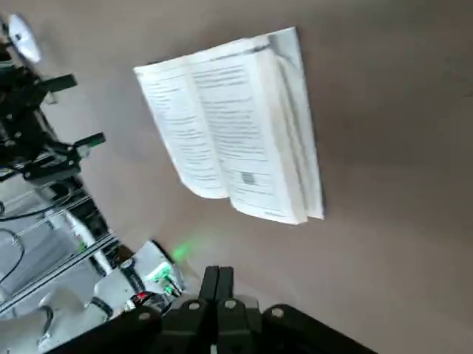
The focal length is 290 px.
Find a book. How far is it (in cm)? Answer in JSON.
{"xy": [229, 103], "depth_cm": 36.4}
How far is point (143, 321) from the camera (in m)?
0.099
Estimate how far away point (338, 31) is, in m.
0.263
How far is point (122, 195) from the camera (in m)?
1.061
